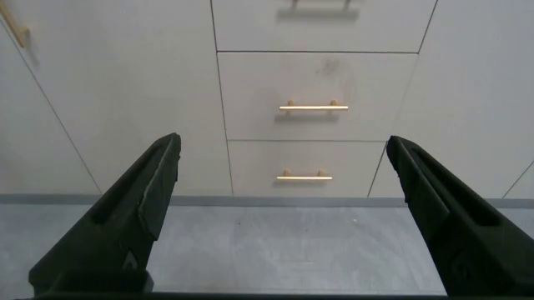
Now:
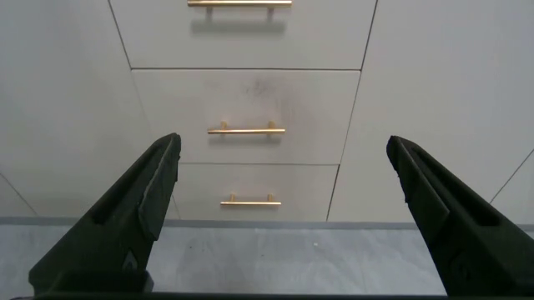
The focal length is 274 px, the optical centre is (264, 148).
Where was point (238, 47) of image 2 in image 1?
[314, 32]
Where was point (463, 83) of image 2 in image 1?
[501, 65]
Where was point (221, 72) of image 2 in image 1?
[295, 55]
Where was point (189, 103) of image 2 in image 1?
[261, 84]
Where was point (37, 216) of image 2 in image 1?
[94, 197]
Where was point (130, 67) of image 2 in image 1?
[216, 50]
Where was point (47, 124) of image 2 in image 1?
[128, 104]
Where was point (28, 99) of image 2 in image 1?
[118, 81]
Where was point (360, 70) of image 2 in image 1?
[417, 53]
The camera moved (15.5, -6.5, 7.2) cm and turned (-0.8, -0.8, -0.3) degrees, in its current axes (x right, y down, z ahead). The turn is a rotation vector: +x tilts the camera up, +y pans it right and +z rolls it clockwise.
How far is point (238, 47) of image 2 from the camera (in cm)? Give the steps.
Same point in image 1: (314, 32)
Lens distortion: small
Without the rotation = (314, 32) rotated by (0.8, 0.8, 0.3) degrees = (319, 27)
Parallax in x = 319 − 238 = 81 px
Pixels from centre = 319 − 264 = 55 px
Depth = (focal length × move right − pixels from centre × move ahead) / parallax = (274 × 15.5 − 55 × 7.2) / 81 = (4247 − 396) / 81 = 3851 / 81 = 47.5 cm
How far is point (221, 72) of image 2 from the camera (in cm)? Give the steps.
Same point in image 1: (295, 55)
Lens distortion: small
Without the rotation = (295, 55) rotated by (0.8, 0.8, 0.3) degrees = (300, 51)
Parallax in x = 300 − 221 = 79 px
Pixels from centre = 300 − 264 = 36 px
Depth = (focal length × move right − pixels from centre × move ahead) / parallax = (274 × 15.5 − 36 × 7.2) / 79 = (4247 − 259.2) / 79 = 3987.8 / 79 = 50.5 cm
